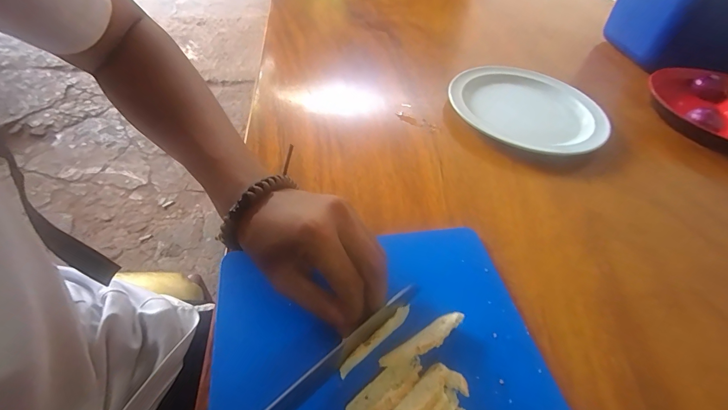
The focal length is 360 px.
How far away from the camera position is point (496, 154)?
0.451 meters

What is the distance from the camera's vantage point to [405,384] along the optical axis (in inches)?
9.65

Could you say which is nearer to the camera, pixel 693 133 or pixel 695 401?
pixel 695 401

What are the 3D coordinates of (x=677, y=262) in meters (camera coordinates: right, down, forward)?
(0.312, 0.058, 0.357)

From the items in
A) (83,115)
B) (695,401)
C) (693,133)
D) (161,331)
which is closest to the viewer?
(695,401)

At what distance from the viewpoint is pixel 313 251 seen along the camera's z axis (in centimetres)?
23.2

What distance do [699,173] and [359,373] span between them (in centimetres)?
51.6

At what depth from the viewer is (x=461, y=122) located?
0.485 m

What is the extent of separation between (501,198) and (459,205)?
53 millimetres

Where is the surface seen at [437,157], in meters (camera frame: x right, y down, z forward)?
(0.091, -0.058, 0.441)

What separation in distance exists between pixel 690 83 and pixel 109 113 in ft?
6.220

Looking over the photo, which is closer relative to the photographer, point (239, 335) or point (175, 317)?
point (239, 335)

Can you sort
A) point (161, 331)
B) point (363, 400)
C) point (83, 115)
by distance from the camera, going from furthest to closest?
point (83, 115) → point (161, 331) → point (363, 400)

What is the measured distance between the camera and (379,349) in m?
0.264

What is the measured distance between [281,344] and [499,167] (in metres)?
0.322

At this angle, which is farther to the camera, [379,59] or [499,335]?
[379,59]

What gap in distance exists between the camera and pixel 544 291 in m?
0.324

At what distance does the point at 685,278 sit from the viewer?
344 millimetres

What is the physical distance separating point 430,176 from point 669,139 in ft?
1.246

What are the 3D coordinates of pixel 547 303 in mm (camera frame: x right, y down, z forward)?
(161, 87, 315)

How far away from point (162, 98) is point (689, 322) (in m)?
0.504

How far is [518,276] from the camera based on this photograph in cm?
33.4

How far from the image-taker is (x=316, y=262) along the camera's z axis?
0.770ft
